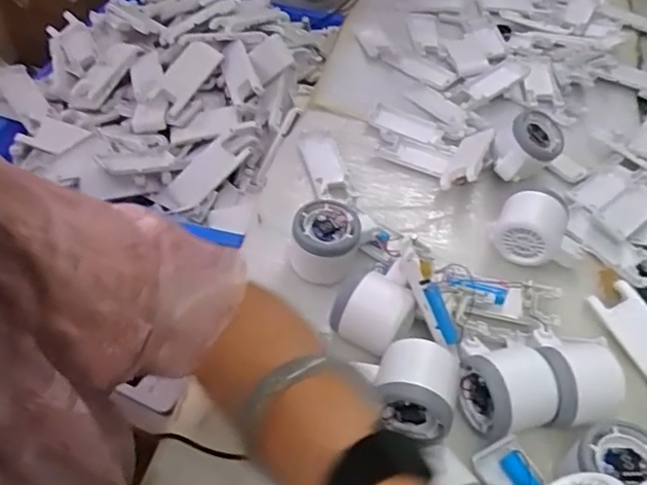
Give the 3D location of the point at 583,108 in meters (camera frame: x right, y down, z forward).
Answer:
(0.312, -0.160, 0.712)

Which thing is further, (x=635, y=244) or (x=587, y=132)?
(x=587, y=132)

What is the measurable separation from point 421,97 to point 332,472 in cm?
55.5

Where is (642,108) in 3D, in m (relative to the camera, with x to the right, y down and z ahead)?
(0.397, -0.167, 0.740)

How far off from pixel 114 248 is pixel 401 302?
234 mm

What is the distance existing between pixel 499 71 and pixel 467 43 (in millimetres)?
82

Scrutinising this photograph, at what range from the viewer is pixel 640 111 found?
2.437 feet

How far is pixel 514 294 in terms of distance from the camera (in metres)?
0.517

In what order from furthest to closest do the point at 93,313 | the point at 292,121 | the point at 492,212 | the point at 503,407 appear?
1. the point at 292,121
2. the point at 492,212
3. the point at 503,407
4. the point at 93,313

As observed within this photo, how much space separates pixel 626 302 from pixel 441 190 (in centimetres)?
20.3

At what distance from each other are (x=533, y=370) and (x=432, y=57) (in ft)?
1.591

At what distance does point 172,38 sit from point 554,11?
541mm

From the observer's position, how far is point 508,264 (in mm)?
563

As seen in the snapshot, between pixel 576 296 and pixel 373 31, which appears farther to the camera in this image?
pixel 373 31

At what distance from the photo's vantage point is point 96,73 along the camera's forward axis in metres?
0.716

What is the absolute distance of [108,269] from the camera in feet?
0.934

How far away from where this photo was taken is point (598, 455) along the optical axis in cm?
38.4

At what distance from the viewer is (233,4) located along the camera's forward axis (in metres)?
0.781

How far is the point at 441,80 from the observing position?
0.741 m

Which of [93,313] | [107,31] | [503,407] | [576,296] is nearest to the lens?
[93,313]

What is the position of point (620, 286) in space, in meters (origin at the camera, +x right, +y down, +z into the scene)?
(0.260, 0.038, 0.521)

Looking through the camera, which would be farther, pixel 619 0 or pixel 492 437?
pixel 619 0

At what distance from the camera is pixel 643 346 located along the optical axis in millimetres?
492
